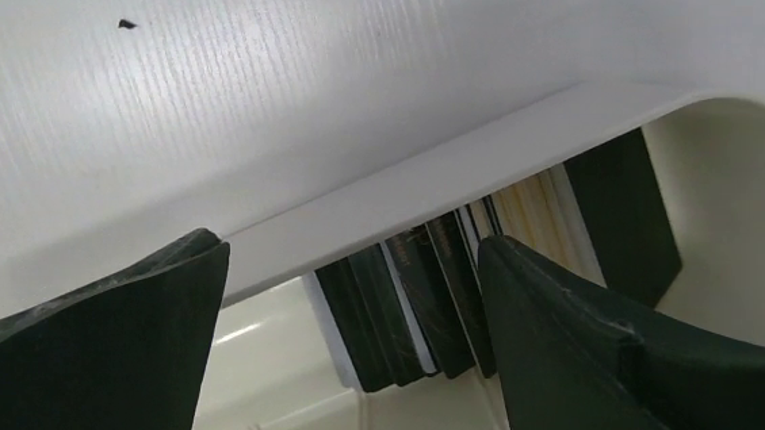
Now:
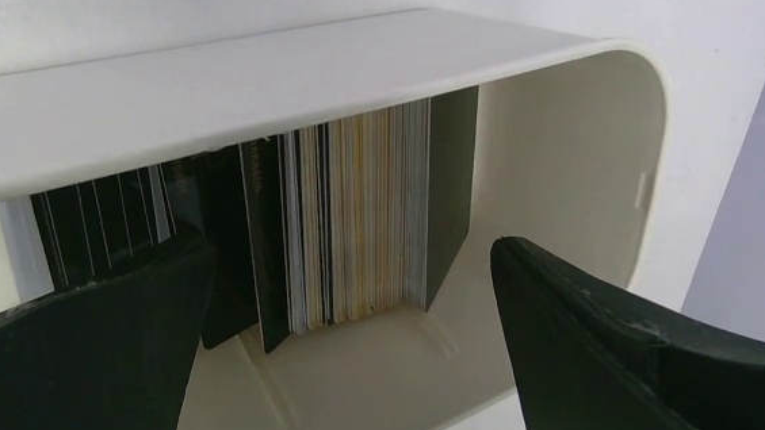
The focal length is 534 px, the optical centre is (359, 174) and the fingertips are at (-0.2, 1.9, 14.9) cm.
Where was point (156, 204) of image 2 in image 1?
[393, 275]
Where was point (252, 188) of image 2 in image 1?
[444, 255]
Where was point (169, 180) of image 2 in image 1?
[396, 257]
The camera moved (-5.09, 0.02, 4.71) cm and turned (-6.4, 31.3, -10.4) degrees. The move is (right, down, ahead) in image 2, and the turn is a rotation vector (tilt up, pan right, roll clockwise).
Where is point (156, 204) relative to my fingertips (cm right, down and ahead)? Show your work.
In image 1: (393, 275)
Lens distortion: small
Corrected for the turn = (393, 275) rotated by (6.4, -31.3, 10.4) degrees = (66, 198)
Parallax in x = 66 - 156 = -90 px
Pixels from centre = 66 - 359 = -293 px
Depth = (focal length · move right - pixels from centre · move ahead) / parallax = (534 · (-5.09) - (-293) · 4.71) / (-90) = (-2718.06 - (-1380.03)) / (-90) = -1338.03 / (-90) = 14.9 cm
Right of the camera = (x - centre x) · depth / focal length = (156 - 359) · 14.9 / 534 = -5.7 cm
Down from the camera = (y - centre y) · depth / focal length = (204 - 174) · 14.9 / 534 = 0.8 cm
From the fingertips = (right, down, depth) - fingertips = (-5.7, 0.8, 14.9) - (-0.2, 1.9, 14.9) = (-5.5, -1.1, 0.0) cm
If I closed now, would that point be between the fingertips? no
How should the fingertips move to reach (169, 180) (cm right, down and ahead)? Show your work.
In image 1: (396, 257)
Lens distortion: small
Corrected for the turn = (396, 257) rotated by (6.4, -31.3, 10.4) degrees = (73, 179)
Parallax in x = 73 - 169 = -96 px
Pixels from centre = 73 - 359 = -286 px
Depth = (focal length · move right - pixels from centre · move ahead) / parallax = (534 · (-5.09) - (-286) · 4.71) / (-96) = (-2718.06 - (-1347.06)) / (-96) = -1371 / (-96) = 14.3 cm
Right of the camera = (x - centre x) · depth / focal length = (169 - 359) · 14.3 / 534 = -5.1 cm
Down from the camera = (y - centre y) · depth / focal length = (180 - 174) · 14.3 / 534 = 0.2 cm
From the fingertips = (right, down, depth) - fingertips = (-5.1, 0.2, 14.3) - (-0.2, 1.9, 14.9) = (-4.9, -1.7, -0.6) cm
If I closed now, would that point be between the fingertips? maybe
